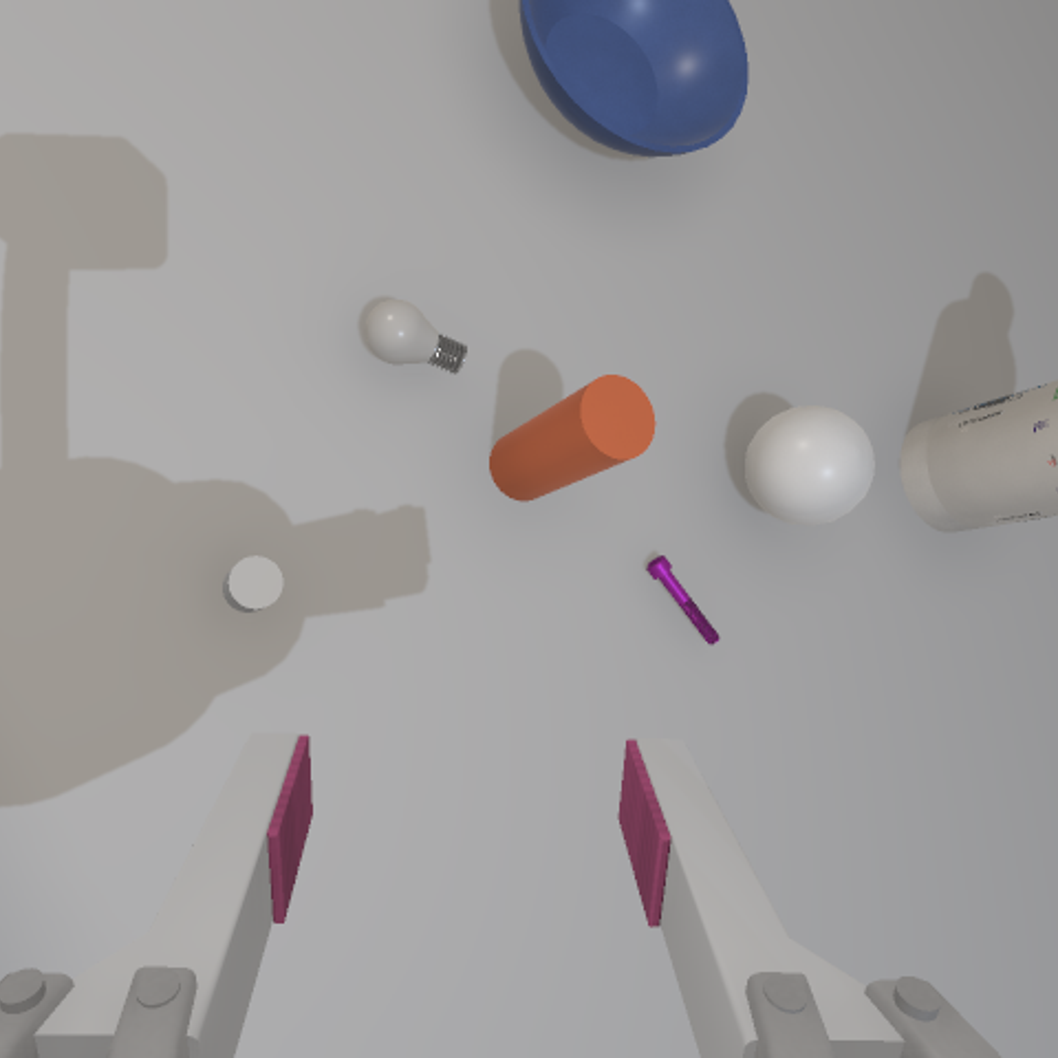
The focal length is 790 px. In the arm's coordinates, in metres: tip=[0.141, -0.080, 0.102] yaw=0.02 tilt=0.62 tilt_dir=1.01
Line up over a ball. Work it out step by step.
Ball: pixel (810, 466)
Going straight down, the gripper lands at: (310, 726)
Offset right in the image ≈ 0.185 m
Offset up in the image ≈ 0.102 m
Image right, in the arm's axes = (cos(yaw), sin(yaw)) = (cos(0.02), sin(0.02)) = (1.000, 0.020)
Image up, in the arm's axes = (-sin(yaw), cos(yaw)) = (-0.020, 1.000)
Move = offset right * image right + offset up * image up = 0.185 * (1.000, 0.020) + 0.102 * (-0.020, 1.000) = (0.183, 0.106) m
New position = tip + move = (0.141, -0.080) + (0.183, 0.106) = (0.324, 0.026) m
Distance to move = sqrt(0.183^2 + 0.106^2) = 0.211 m
Lined up already (within 0.02 m)? 0.211 >= 0.02, so no
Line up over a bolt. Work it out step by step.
Bolt: pixel (682, 598)
Going straight down, the gripper lands at: (310, 726)
Offset right in the image ≈ 0.149 m
Offset up in the image ≈ 0.050 m
Image right, in the arm's axes = (cos(yaw), sin(yaw)) = (cos(0.02), sin(0.02)) = (1.000, 0.020)
Image up, in the arm's axes = (-sin(yaw), cos(yaw)) = (-0.020, 1.000)
Move = offset right * image right + offset up * image up = 0.149 * (1.000, 0.020) + 0.050 * (-0.020, 1.000) = (0.148, 0.053) m
New position = tip + move = (0.141, -0.080) + (0.148, 0.053) = (0.289, -0.027) m
Distance to move = sqrt(0.148^2 + 0.053^2) = 0.157 m
Lined up already (within 0.02 m)? 0.157 >= 0.02, so no
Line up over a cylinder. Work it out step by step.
Cylinder: pixel (574, 439)
Going straight down, the gripper lands at: (310, 726)
Offset right in the image ≈ 0.066 m
Offset up in the image ≈ 0.092 m
Image right, in the arm's axes = (cos(yaw), sin(yaw)) = (cos(0.02), sin(0.02)) = (1.000, 0.020)
Image up, in the arm's axes = (-sin(yaw), cos(yaw)) = (-0.020, 1.000)
Move = offset right * image right + offset up * image up = 0.066 * (1.000, 0.020) + 0.092 * (-0.020, 1.000) = (0.064, 0.093) m
New position = tip + move = (0.141, -0.080) + (0.064, 0.093) = (0.205, 0.013) m
Distance to move = sqrt(0.064^2 + 0.093^2) = 0.113 m
Lined up already (within 0.02 m)? 0.113 >= 0.02, so no
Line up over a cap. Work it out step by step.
Cap: pixel (252, 585)
Going straight down, the gripper lands at: (310, 726)
Offset right in the image ≈ -0.025 m
Offset up in the image ≈ 0.045 m
Image right, in the arm's axes = (cos(yaw), sin(yaw)) = (cos(0.02), sin(0.02)) = (1.000, 0.020)
Image up, in the arm's axes = (-sin(yaw), cos(yaw)) = (-0.020, 1.000)
Move = offset right * image right + offset up * image up = -0.025 * (1.000, 0.020) + 0.045 * (-0.020, 1.000) = (-0.026, 0.044) m
New position = tip + move = (0.141, -0.080) + (-0.026, 0.044) = (0.115, -0.036) m
Distance to move = sqrt((-0.026)^2 + 0.044^2) = 0.051 m
Lined up already (within 0.02 m)? 0.051 >= 0.02, so no
